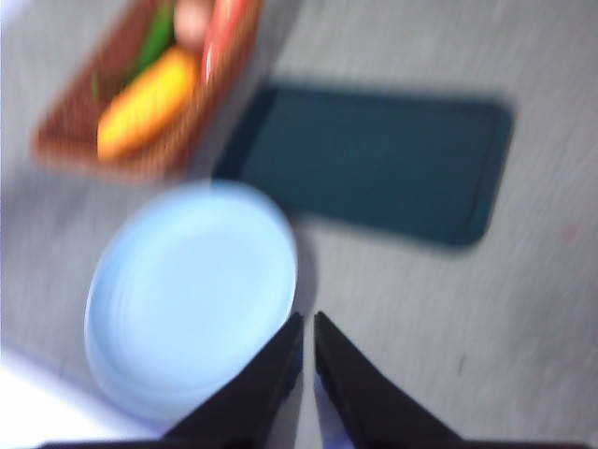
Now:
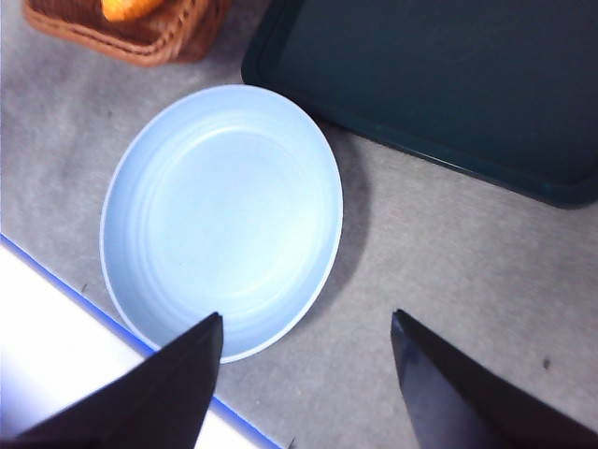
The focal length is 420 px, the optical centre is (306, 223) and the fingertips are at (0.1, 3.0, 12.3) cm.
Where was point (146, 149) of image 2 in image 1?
[127, 243]
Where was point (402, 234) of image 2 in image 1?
[342, 288]
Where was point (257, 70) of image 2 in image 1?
[224, 176]
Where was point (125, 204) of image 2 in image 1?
[108, 288]
